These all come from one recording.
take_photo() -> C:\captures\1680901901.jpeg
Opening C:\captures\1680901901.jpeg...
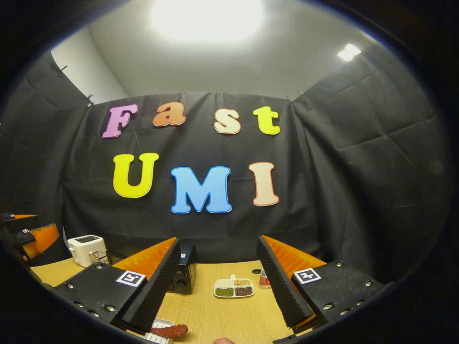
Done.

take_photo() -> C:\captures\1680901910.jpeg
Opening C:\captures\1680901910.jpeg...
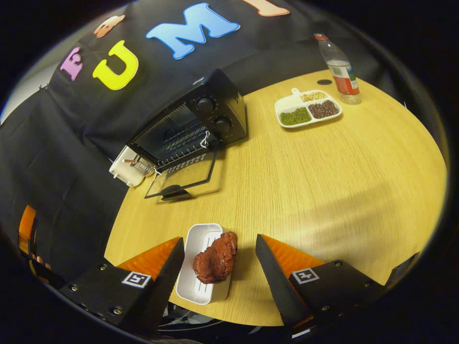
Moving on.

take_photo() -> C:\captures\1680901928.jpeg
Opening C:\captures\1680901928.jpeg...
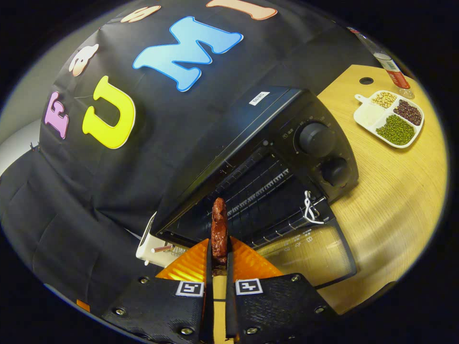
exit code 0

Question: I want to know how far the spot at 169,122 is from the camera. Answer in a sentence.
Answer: From the lens, the spot at 169,122 is about 19.4 in away.

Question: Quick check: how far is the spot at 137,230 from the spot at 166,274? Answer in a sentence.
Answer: From the spot at 137,230 to the spot at 166,274 it is 36.0 in.

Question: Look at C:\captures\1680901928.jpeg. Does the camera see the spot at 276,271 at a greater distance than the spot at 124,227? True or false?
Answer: False

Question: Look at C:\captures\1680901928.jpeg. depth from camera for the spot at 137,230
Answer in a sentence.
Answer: The z-distance from the camera to the spot at 137,230 is 29.4 in.

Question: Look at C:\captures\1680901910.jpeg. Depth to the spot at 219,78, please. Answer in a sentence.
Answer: Seen from the camera, the spot at 219,78 lies at a depth of 13.3 in.

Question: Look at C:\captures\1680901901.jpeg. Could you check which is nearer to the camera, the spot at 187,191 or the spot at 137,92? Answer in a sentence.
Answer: Between the spot at 187,191 and the spot at 137,92, the one closer to the camera is the spot at 187,191.

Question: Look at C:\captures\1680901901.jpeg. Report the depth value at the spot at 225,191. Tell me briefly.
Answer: The depth at the spot at 225,191 is 32.5 in.

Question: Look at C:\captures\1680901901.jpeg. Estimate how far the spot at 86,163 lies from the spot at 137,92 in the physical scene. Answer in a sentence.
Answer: The actual distance between the spot at 137,92 and the spot at 86,163 is close to 82.9 in.

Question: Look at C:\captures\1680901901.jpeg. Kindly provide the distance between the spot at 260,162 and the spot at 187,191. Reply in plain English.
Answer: Straight-line distance, the spot at 260,162 to the spot at 187,191: 17.8 in.

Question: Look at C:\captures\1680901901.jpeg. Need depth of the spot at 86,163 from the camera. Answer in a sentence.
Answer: The picture puts the spot at 86,163 at a depth of 29.3 in.

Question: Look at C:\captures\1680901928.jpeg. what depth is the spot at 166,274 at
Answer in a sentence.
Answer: The distance from the camera to the spot at 166,274 is 2.6 in.

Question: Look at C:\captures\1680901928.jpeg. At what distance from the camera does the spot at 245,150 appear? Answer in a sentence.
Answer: From the lens, the spot at 245,150 is about 5.6 in away.

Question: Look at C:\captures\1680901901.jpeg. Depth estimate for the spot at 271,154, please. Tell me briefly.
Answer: The depth of the spot at 271,154 is 36.3 in.

